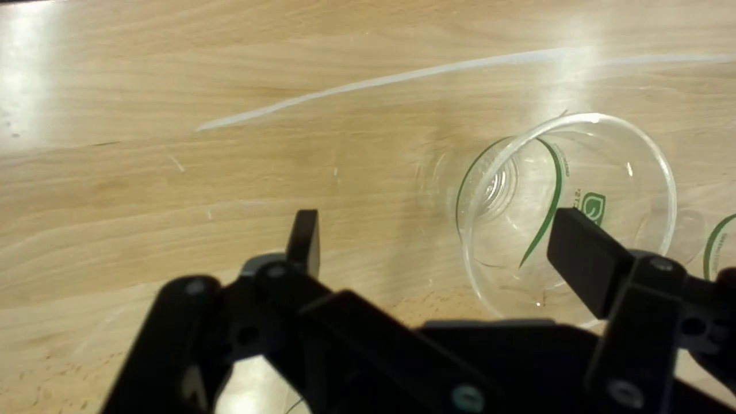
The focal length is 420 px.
The spot at (167,65) lies at roughly 238 mm from the camera.
Of the spot at (566,133) and the spot at (275,295), the one sitting further away is the spot at (566,133).
Of the spot at (107,45) and the spot at (407,330), the more remote from the camera is the spot at (107,45).
The spot at (146,199) sits 244 mm from the camera.
